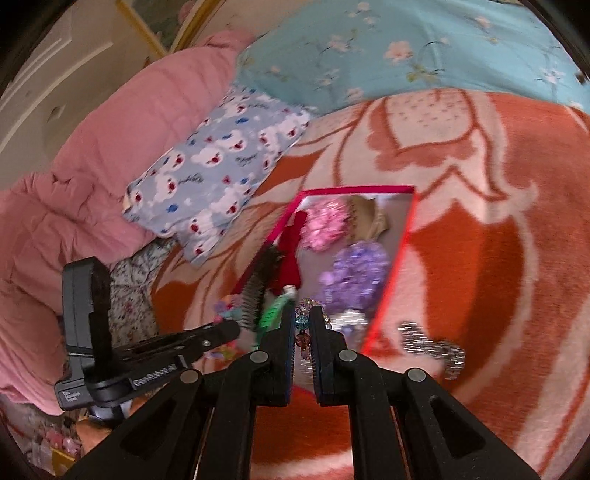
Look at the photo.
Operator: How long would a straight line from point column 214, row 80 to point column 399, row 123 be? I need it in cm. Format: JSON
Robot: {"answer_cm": 59.5}
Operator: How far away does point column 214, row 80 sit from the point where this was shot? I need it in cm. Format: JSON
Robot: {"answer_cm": 55.0}
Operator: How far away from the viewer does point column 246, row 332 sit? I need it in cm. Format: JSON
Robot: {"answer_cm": 28.5}
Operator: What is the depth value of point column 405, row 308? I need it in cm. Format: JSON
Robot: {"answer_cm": 22.0}
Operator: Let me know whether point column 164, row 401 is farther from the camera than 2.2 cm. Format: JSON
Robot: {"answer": true}
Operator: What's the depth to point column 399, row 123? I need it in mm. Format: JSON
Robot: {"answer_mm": 397}
